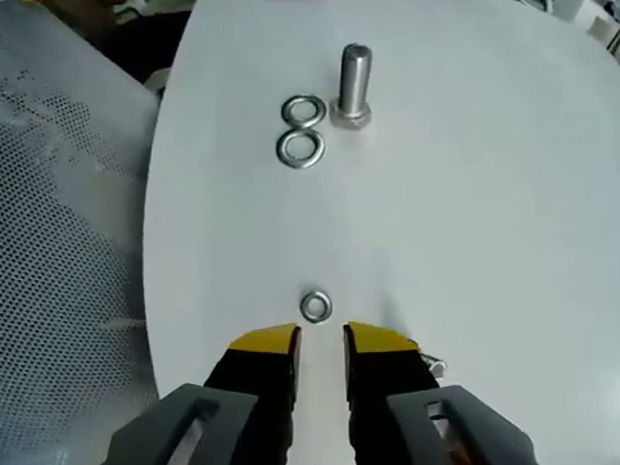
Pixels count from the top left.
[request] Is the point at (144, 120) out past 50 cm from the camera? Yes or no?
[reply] no
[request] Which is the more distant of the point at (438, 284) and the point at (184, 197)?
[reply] the point at (184, 197)
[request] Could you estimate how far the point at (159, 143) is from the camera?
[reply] around 20.8 cm
